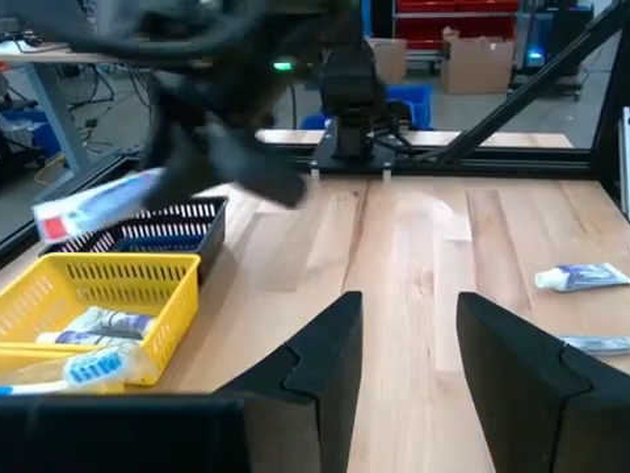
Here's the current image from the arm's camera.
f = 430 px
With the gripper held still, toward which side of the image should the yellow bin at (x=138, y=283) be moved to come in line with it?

Right.

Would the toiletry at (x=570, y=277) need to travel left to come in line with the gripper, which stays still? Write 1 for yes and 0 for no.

1

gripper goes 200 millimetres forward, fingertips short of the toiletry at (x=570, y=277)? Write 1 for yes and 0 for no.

1

